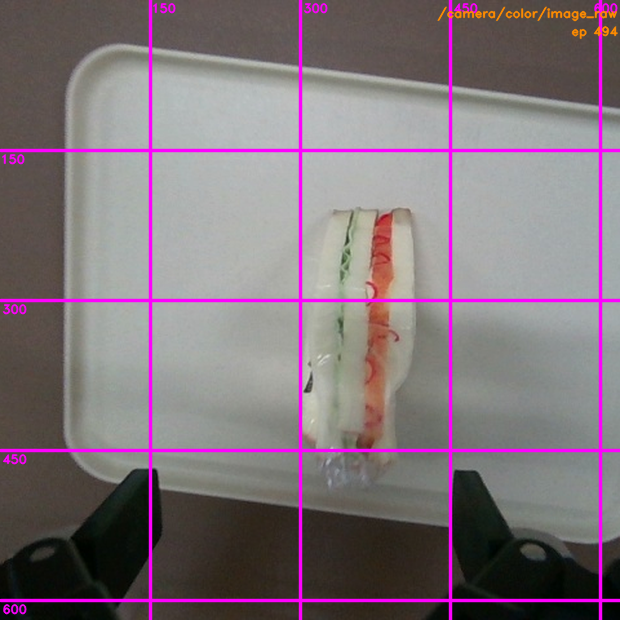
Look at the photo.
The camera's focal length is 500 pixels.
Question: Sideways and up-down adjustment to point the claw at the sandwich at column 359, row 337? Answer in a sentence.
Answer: For a straight-on approach to the sandwich at column 359, row 337, shift the end effector 1.8 cm right and 3.0 cm up.

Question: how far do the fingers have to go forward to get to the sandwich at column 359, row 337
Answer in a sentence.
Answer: Looking down the gripper's axis, the fingertips are behind the sandwich at column 359, row 337 by 7.8 cm.

